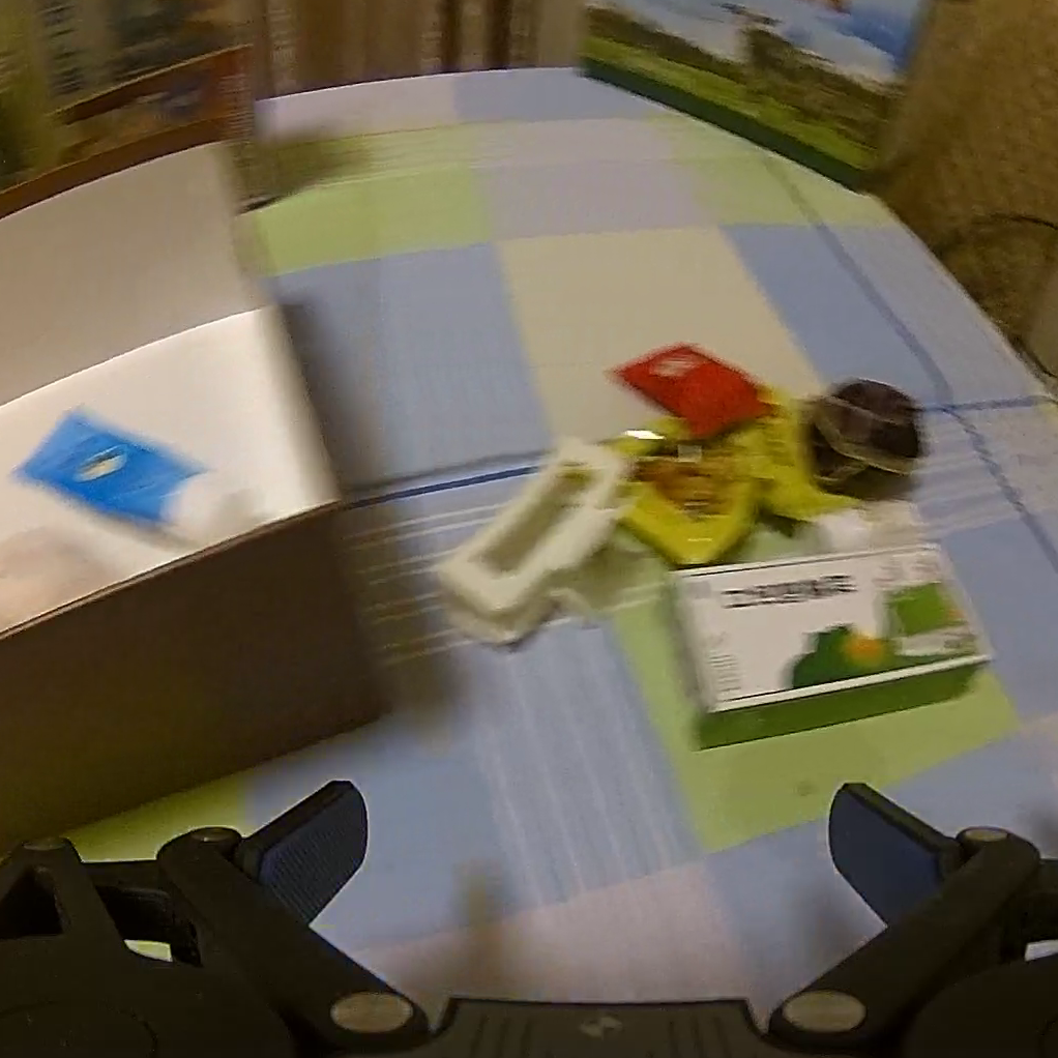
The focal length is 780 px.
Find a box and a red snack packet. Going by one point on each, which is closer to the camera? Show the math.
Box: pixel (816, 641), depth ≈ 25.7 cm
Red snack packet: pixel (707, 393), depth ≈ 32.4 cm
Depths: 25.7 < 32.4
Answer: box
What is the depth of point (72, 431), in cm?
30.0
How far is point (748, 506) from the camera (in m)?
0.300
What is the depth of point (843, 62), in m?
0.423
